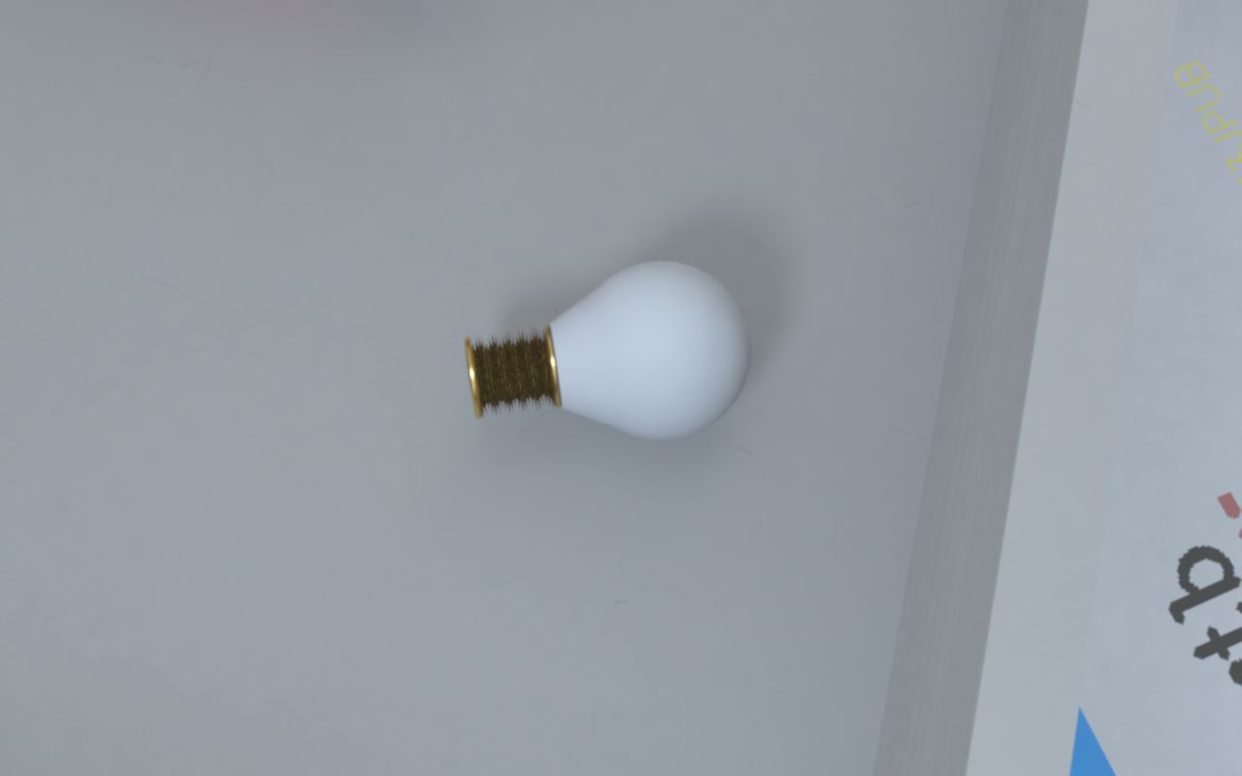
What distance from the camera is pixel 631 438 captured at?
1.143 feet

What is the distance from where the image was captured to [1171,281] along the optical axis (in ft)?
1.19

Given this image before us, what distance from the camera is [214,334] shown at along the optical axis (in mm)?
355

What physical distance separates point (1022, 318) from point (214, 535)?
0.499 feet

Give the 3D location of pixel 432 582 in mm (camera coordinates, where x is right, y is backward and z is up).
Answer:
(-31, -340, -31)

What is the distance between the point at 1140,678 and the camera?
0.34 meters

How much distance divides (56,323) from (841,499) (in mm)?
136

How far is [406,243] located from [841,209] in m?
0.08

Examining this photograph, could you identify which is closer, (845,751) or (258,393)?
(845,751)

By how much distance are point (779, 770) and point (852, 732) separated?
0.043ft

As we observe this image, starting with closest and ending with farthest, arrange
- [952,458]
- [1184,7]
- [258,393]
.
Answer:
[952,458]
[258,393]
[1184,7]

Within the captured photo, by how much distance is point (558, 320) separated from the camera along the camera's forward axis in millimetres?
335

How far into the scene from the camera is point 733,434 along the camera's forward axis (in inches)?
13.73

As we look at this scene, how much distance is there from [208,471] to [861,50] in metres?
0.14

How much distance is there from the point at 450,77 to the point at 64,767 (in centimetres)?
13.6

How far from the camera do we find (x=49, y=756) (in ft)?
1.08

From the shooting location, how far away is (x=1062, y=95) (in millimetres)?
251

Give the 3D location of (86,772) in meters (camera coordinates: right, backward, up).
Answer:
(-0.084, -0.328, -0.060)

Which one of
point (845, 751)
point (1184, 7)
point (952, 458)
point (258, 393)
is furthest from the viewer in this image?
point (1184, 7)

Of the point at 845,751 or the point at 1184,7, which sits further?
the point at 1184,7

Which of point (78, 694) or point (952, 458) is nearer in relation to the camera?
point (952, 458)

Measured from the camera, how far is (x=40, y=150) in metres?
0.37

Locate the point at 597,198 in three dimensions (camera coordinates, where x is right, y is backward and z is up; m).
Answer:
(-0.004, -0.364, 0.033)
